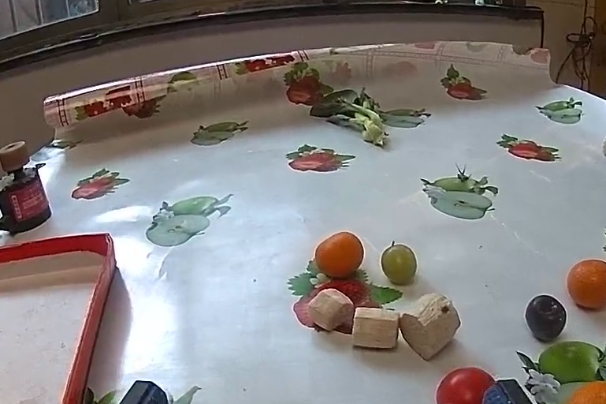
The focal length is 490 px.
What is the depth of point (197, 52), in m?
1.37
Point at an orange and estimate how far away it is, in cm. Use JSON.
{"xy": [341, 253], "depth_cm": 34.3}
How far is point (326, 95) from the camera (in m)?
0.75
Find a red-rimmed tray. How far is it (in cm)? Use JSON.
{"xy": [9, 317], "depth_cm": 32.4}
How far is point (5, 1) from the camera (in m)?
1.33
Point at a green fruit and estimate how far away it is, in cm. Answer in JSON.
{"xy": [569, 360], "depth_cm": 26.9}
